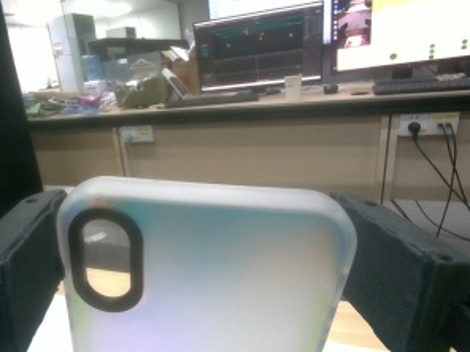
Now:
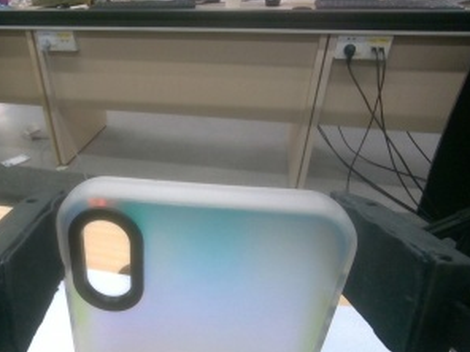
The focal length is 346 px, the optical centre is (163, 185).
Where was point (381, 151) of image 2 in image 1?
[468, 225]
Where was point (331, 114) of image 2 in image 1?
[403, 188]
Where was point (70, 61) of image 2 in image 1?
[148, 149]
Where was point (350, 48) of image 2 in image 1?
[414, 125]
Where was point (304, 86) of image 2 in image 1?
[370, 162]
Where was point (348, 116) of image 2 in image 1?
[423, 189]
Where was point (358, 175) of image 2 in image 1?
hidden
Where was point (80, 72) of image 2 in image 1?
[156, 158]
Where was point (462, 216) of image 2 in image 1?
out of view
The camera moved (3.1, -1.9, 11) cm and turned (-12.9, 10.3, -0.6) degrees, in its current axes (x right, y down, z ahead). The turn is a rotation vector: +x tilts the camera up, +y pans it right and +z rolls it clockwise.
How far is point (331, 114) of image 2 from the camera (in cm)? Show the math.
In image 1: (403, 188)
Lens distortion: small
Without the rotation = (403, 188) rotated by (12.9, -10.3, 0.6) degrees = (324, 114)
Disparity in x = 324 - 331 = -7 px, too small to triangulate
Depth by eye ~ 141.5 cm
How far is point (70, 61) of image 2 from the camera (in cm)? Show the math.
In image 1: (148, 149)
Lens distortion: small
Without the rotation = (148, 149) rotated by (12.9, -10.3, 0.6) degrees = (83, 64)
Disparity in x = 83 - 70 = 13 px
Pixels from centre = 83 - 163 = -80 px
Depth = (focal length * move right - pixels from centre * move ahead) / disparity = (346 * 3.1 - (-80) * 11) / 13 = (1072.6 - (-880)) / 13 = 1952.6 / 13 = 150.2 cm
